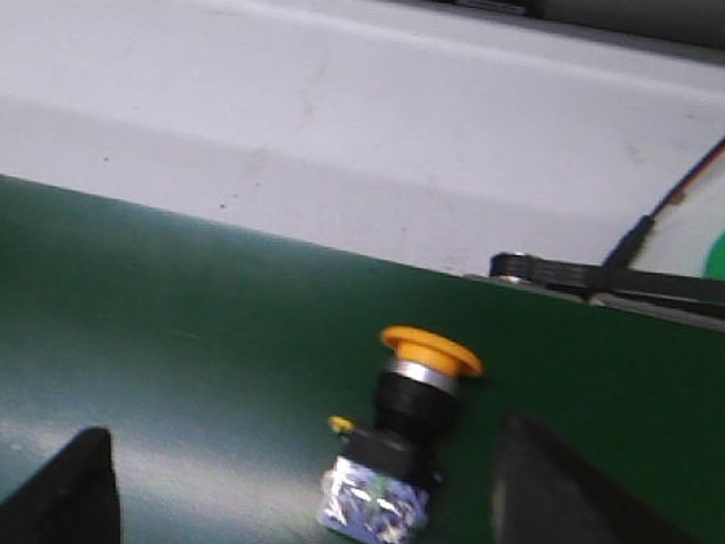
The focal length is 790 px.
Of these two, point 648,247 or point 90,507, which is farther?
point 648,247

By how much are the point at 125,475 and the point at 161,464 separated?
0.045ft

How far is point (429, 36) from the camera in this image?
44.6 centimetres

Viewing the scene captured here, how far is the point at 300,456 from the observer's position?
0.295 meters

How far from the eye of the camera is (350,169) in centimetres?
41.7

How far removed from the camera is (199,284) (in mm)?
318

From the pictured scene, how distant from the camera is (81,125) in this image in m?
0.426

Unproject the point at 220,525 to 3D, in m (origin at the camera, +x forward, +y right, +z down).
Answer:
(0.285, -0.052, 0.092)

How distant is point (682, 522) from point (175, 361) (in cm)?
19.2

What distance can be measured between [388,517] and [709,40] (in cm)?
31.7

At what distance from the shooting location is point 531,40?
445 mm

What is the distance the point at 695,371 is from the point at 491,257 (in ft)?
0.388

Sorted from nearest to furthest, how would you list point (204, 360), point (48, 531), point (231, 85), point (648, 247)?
point (48, 531) → point (204, 360) → point (648, 247) → point (231, 85)

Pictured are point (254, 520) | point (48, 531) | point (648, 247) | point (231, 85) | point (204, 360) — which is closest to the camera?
point (48, 531)

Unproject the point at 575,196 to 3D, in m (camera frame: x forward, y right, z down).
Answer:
(0.411, 0.107, -0.038)

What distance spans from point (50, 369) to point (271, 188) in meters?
0.156

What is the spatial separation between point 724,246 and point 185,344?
0.241m

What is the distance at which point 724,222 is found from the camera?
15.96 inches

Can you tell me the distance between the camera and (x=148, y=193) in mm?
411

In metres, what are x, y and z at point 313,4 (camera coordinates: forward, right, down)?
(0.454, -0.028, -0.154)

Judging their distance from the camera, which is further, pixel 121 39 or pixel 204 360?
pixel 121 39

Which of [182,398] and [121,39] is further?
[121,39]

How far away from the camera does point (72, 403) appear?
0.299m
